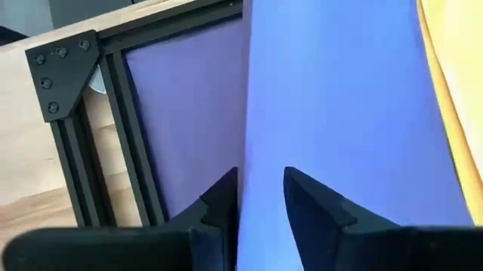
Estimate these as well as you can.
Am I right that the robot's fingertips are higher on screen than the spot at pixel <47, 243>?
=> Yes.
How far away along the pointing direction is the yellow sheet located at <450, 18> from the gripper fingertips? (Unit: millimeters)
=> 111 millimeters.
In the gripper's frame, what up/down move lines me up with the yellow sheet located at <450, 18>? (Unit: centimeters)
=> Up by 7.9 centimeters.
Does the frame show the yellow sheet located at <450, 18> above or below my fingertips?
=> Above.
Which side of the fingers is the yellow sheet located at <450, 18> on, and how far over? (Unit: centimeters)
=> Right by 14.9 centimeters.
